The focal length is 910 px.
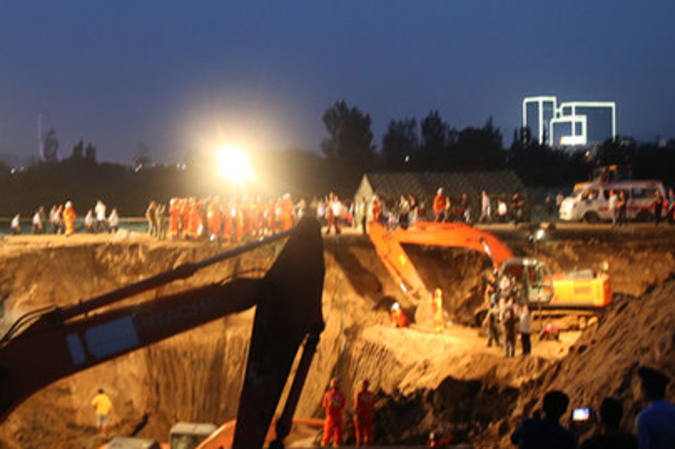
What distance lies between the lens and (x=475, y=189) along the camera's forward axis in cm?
4754

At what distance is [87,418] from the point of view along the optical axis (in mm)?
24642

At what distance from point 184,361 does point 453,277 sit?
9026 millimetres

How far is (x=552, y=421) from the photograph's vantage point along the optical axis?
23.6 ft

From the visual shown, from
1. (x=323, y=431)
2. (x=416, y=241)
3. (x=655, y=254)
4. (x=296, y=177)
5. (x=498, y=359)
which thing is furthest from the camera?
(x=296, y=177)

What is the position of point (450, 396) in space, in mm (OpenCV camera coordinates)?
(1878, 2940, 16047)

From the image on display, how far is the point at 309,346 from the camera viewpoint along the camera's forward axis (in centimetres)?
1014

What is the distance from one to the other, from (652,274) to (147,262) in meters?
15.7

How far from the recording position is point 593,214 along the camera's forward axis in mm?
34730

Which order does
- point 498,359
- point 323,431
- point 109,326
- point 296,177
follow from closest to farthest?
point 109,326, point 323,431, point 498,359, point 296,177

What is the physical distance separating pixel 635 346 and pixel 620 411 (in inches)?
284

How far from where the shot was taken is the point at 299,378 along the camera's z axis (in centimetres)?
1006

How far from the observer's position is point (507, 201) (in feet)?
139

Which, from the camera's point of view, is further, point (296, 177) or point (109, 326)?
point (296, 177)

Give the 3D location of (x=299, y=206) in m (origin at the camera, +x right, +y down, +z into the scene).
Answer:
(-1.54, -0.73, 36.65)

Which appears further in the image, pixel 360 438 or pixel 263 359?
pixel 360 438

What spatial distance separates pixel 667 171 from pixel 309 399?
141ft

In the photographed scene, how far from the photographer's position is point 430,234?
24976mm

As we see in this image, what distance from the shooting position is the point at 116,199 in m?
63.1

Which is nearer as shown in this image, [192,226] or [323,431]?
[323,431]

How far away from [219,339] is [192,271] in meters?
18.9

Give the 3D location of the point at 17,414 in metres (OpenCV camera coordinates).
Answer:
(-8.27, 4.96, 22.72)

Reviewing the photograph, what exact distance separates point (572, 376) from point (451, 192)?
3280 cm
